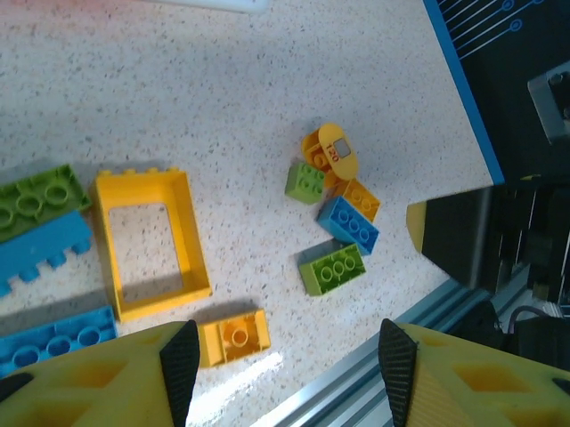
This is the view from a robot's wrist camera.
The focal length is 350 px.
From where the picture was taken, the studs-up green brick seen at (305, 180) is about 33.4 cm away.
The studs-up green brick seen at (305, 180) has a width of 3.7 cm.
